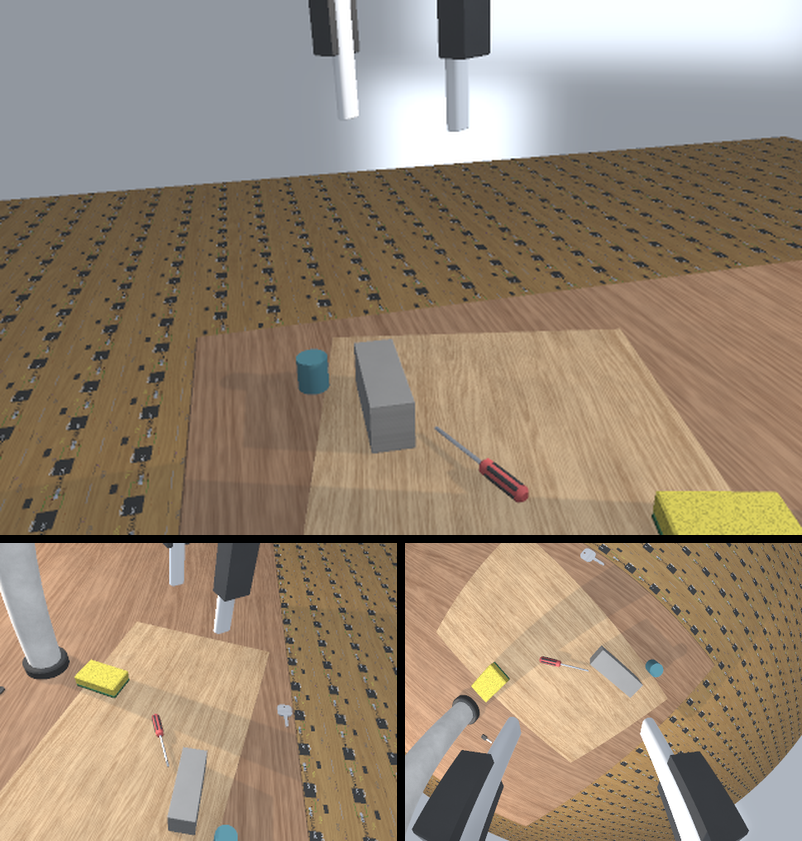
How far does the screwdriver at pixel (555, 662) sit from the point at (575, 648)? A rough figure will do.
Just about 2 in.
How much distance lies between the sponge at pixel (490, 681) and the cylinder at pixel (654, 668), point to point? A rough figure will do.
The distance is about 15 in.
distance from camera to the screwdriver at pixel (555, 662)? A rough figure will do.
Close to 15 in.
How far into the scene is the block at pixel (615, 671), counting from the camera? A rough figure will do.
Approximately 14 in.
